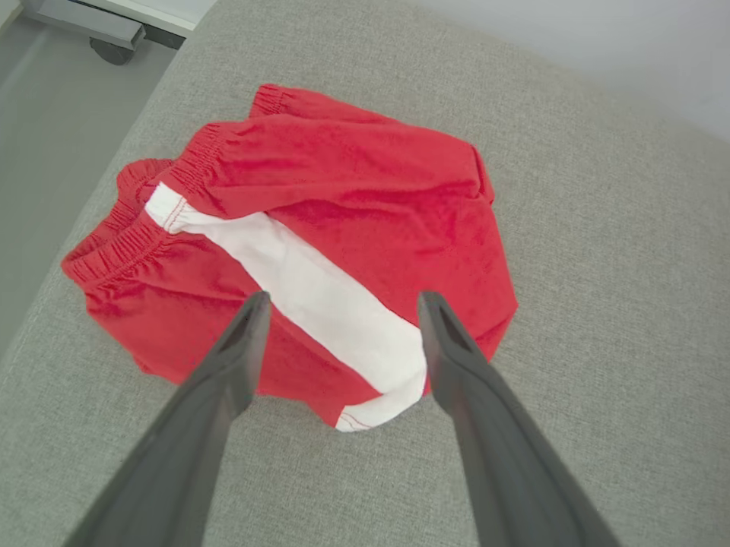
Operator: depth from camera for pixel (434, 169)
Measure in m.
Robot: 0.185 meters
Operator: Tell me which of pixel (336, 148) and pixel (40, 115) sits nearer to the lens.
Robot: Pixel (336, 148)
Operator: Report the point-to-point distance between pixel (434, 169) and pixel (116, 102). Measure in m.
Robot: 0.598 meters
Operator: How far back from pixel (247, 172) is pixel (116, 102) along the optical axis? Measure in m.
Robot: 0.369 meters
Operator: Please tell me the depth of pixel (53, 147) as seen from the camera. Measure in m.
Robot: 0.514 meters
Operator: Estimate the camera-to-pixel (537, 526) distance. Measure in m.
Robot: 0.055 meters
